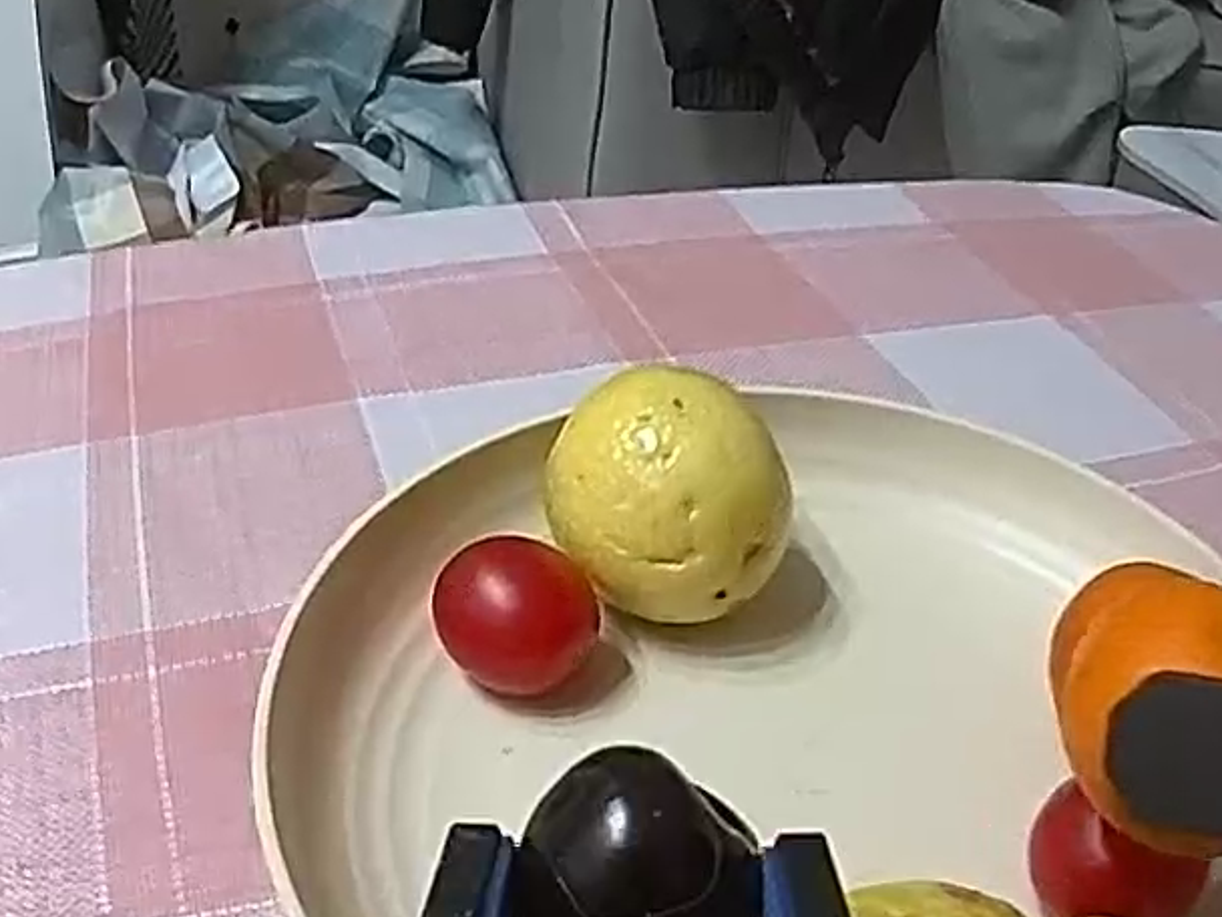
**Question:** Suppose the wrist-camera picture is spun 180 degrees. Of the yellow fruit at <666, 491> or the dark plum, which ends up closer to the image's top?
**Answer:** the dark plum

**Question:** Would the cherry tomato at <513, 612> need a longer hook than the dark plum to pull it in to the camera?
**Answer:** yes

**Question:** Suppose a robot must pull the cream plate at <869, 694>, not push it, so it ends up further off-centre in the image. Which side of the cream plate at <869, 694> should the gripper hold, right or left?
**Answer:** right

